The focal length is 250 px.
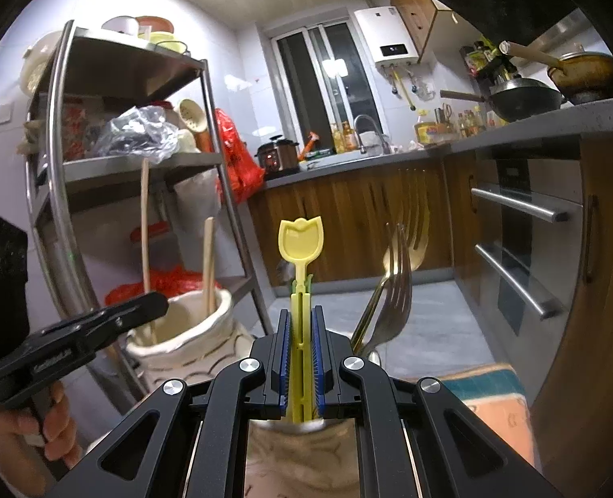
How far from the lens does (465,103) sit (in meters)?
1.19

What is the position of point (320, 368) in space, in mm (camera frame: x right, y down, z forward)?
(5, 41, 78)

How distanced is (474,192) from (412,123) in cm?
117.9

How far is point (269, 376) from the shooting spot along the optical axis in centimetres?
7.5

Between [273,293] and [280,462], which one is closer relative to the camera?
[280,462]

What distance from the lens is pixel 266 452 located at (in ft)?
0.33

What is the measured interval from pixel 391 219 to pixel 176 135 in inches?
45.95

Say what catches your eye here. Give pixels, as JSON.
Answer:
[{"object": "steel shelf rack", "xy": [60, 182]}, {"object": "yellow plastic utensil", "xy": [301, 247]}]

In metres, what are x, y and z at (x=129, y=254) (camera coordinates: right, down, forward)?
(-0.625, 0.016, 0.721)

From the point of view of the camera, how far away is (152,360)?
0.11 m

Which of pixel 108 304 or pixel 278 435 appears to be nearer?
pixel 278 435

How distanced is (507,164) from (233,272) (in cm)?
131.5

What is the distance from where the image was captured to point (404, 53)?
1.29 metres

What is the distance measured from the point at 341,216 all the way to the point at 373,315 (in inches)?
52.07

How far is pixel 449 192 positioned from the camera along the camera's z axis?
46.06 inches

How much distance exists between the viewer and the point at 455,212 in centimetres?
112.9

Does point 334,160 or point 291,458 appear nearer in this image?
point 291,458

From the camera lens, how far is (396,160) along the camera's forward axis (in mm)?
1224
